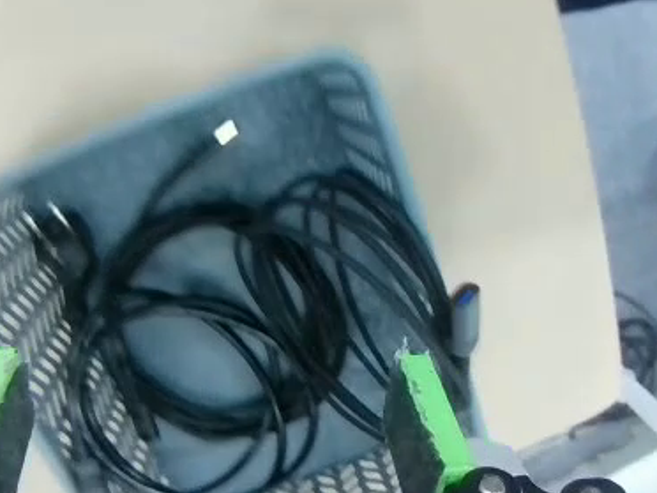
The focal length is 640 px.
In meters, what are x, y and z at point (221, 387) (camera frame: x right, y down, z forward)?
(-0.074, 0.099, 0.438)

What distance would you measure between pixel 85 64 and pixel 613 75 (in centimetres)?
124.8

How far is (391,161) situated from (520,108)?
0.560ft

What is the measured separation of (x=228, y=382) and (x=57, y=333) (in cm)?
12.7

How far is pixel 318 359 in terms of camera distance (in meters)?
0.425

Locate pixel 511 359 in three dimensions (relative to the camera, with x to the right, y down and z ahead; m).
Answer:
(0.138, 0.087, 0.471)

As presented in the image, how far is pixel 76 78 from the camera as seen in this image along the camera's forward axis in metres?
0.366

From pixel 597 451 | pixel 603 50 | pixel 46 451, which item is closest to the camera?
pixel 46 451

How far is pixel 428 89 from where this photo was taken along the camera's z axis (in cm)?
40.1

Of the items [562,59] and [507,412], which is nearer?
[562,59]

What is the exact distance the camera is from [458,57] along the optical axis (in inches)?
15.64

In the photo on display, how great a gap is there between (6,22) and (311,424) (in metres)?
0.326

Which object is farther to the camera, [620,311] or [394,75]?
[620,311]

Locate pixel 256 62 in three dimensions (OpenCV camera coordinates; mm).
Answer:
(-44, -112, 382)

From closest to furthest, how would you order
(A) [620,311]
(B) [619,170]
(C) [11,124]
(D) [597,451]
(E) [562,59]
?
(C) [11,124]
(E) [562,59]
(B) [619,170]
(A) [620,311]
(D) [597,451]

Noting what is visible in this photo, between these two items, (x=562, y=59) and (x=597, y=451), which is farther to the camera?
(x=597, y=451)

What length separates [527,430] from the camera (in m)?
0.494

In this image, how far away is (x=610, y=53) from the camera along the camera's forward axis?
128.3 centimetres

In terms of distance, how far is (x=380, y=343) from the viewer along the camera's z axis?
44.5 cm

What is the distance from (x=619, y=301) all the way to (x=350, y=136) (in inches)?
52.51

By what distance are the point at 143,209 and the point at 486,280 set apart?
238 mm

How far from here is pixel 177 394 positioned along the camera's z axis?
43.5 cm

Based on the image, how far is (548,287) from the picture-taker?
45.6 centimetres
